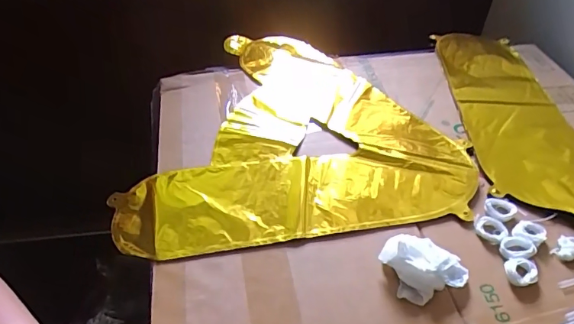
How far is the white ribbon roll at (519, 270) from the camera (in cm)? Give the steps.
Edges: (505, 271), (538, 271)
True size ≈ 2.9 cm
Apparent size = 538 - 505 = 33 px
Focal length ≈ 440 px
Distance = focal length × true size / apparent size = 440 × 2.9 / 33 = 38.7 cm
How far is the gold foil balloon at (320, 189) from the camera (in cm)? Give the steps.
Edges: (108, 203), (470, 156)
True size ≈ 44.2 cm
Apparent size = √((470 - 108)² + (203 - 156)²) = 365 px
Distance = focal length × true size / apparent size = 440 × 44.2 / 365 = 53.3 cm
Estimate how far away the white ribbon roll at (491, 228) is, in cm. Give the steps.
Edges: (476, 219), (506, 236)
True size ≈ 3.4 cm
Apparent size = √((506 - 476)² + (236 - 219)²) = 34 px
Distance = focal length × true size / apparent size = 440 × 3.4 / 34 = 44.0 cm
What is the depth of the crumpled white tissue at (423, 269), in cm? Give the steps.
Edges: (392, 236), (425, 304)
True size ≈ 6.4 cm
Apparent size = √((425 - 392)² + (304 - 236)²) = 76 px
Distance = focal length × true size / apparent size = 440 × 6.4 / 76 = 37.1 cm
